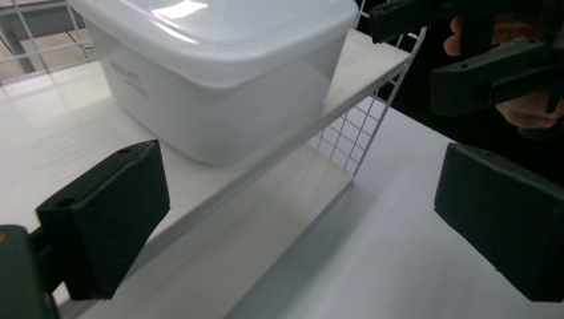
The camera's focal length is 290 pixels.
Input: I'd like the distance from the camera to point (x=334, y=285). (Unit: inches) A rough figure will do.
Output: In this image, the depth of point (x=334, y=285) is roughly 13 in.
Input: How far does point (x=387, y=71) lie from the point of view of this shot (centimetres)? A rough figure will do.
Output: Along the camera's viewing axis, point (x=387, y=71) is 25 cm out.
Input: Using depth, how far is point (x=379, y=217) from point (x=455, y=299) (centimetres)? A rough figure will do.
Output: From point (x=379, y=217) to point (x=455, y=299) it is 12 cm.
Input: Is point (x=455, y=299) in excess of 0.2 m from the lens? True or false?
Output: True
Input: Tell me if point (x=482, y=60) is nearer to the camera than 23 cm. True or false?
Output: True
